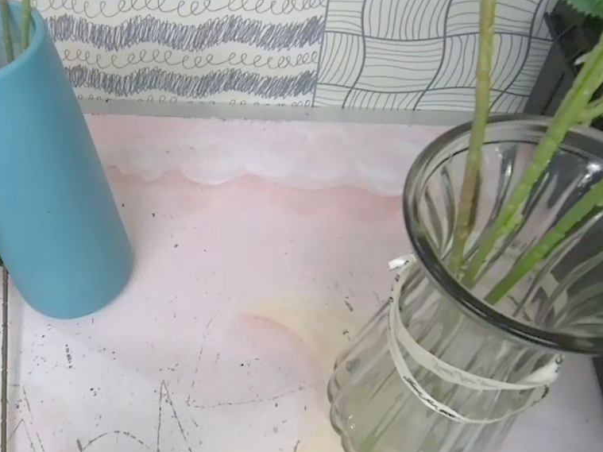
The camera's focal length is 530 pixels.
At what distance from the camera does the spot at pixel <417, 350> appear (centimeters)?
26.1 cm
What is the depth value of the spot at pixel <446, 347> (centimeters)?
25.1 cm
Roughly how far is the spot at pixel <176, 233> from the spot at pixel <196, 29> in the actual scene (centimeters)?
18.6 cm
From the camera's point of view, is the spot at pixel <178, 129> more than 100 cm away?
No
How far back from the lens is the spot at pixel <80, 287> (centimeters)?
36.9 cm
Next: the spot at pixel <176, 233> or the spot at pixel <145, 122>, which is closer to the camera?
The spot at pixel <176, 233>
How far back from the lens is the spot at pixel <196, 29> (centimeters)?
50.8 cm
